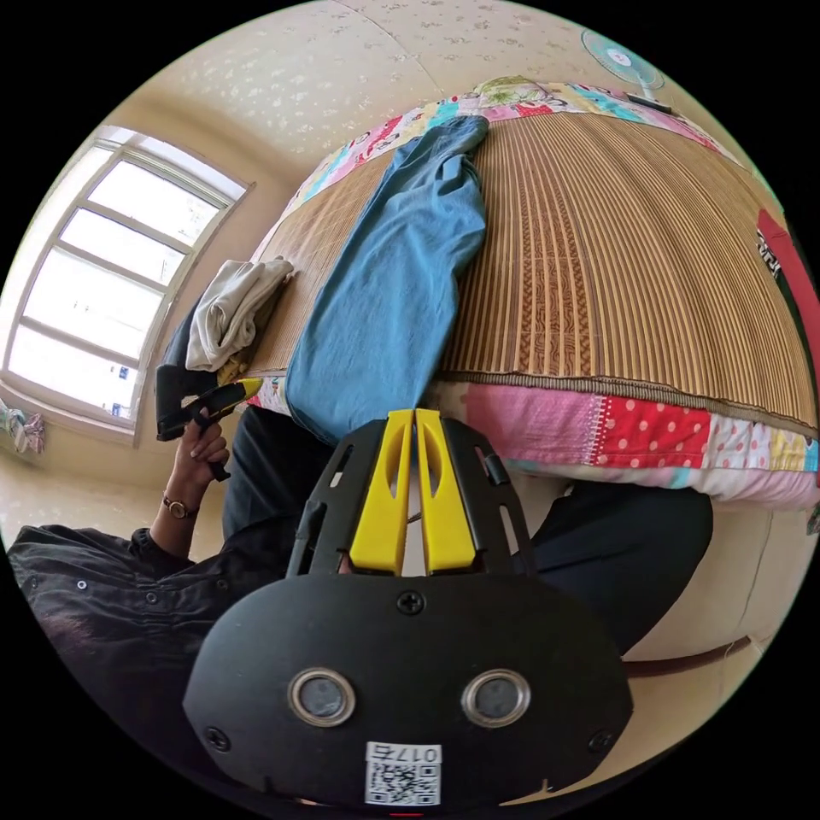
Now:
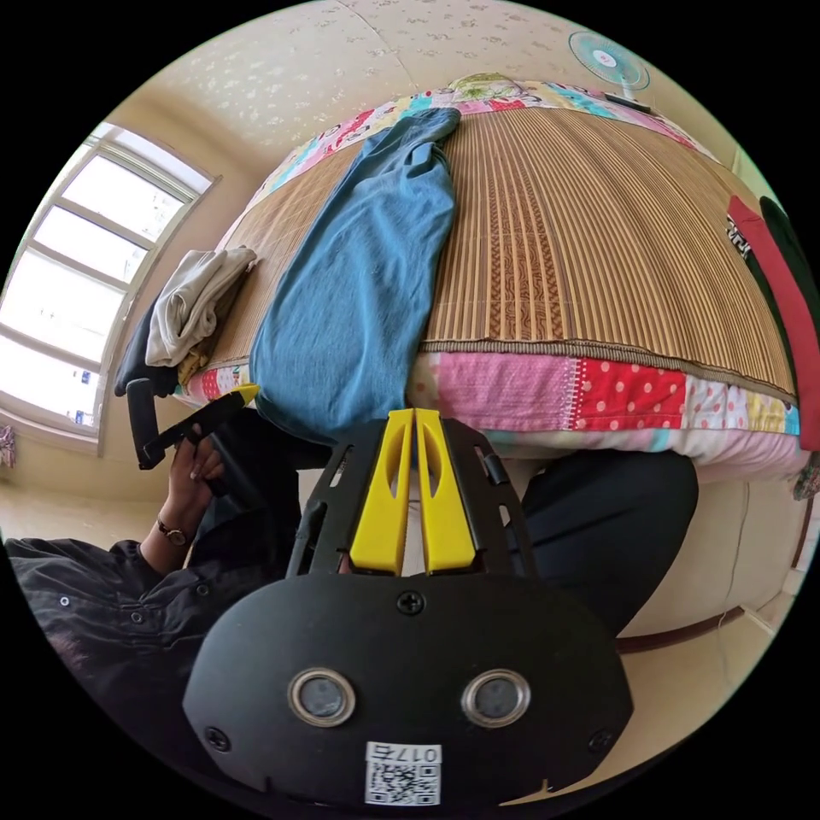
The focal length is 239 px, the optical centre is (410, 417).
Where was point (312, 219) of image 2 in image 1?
[346, 233]
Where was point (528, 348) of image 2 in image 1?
[555, 383]
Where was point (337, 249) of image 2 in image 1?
[372, 268]
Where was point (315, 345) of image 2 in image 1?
[351, 366]
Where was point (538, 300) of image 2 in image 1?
[568, 332]
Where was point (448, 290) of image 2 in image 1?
[479, 318]
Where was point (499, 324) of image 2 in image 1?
[528, 356]
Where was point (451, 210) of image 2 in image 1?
[482, 230]
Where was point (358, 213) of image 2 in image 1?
[391, 231]
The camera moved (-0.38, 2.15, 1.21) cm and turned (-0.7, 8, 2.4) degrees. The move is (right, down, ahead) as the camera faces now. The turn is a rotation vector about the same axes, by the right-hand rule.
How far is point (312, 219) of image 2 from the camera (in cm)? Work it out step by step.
Same point in image 1: (346, 233)
Lens distortion: too large to triangulate
Depth ≈ 36.9 cm
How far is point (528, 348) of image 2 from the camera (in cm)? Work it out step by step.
Same point in image 1: (555, 383)
Lens distortion: too large to triangulate
Depth ≈ 17.3 cm
